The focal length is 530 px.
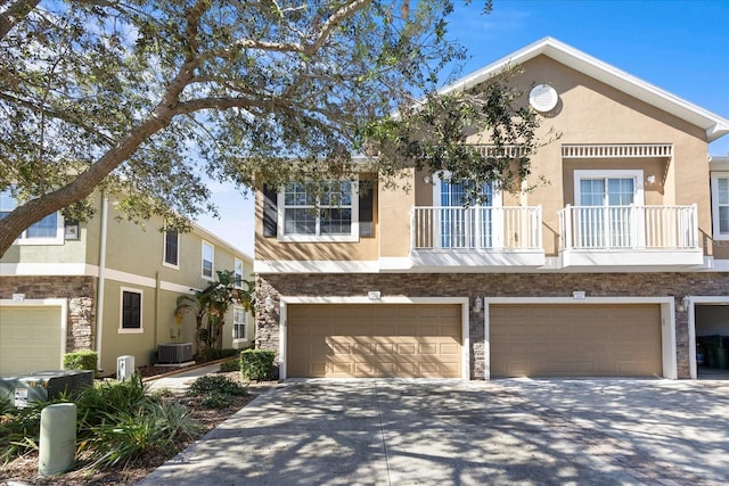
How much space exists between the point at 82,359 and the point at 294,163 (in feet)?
23.8

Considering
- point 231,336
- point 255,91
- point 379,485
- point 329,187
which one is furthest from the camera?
point 231,336

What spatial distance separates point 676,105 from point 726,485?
33.4 feet

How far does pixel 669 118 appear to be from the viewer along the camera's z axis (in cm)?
1339

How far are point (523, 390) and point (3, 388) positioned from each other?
996 centimetres

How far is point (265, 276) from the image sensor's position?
1347 cm

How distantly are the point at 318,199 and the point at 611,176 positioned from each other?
7547mm

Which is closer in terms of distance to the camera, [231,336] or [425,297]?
[425,297]

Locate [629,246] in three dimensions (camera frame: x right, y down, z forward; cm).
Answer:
(632, 8, 1255)

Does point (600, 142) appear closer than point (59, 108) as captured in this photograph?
No

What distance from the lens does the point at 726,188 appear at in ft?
44.7

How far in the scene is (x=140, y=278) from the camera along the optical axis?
54.9 feet

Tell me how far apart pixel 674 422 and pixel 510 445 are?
3479mm

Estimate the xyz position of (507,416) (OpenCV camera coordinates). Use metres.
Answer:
(2.47, 3.00, 9.09)

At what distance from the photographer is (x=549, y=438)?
764 cm

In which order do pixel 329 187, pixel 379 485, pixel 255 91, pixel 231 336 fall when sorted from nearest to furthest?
pixel 379 485, pixel 255 91, pixel 329 187, pixel 231 336

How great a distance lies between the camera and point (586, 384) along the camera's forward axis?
12609 mm

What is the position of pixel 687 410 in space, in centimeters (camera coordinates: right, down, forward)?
(597, 309, 971)

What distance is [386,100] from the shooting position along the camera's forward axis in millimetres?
8562

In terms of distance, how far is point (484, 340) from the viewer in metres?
13.2

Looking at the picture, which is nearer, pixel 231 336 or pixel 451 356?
pixel 451 356

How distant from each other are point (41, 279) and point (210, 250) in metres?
9.43

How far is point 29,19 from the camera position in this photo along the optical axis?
26.0 feet
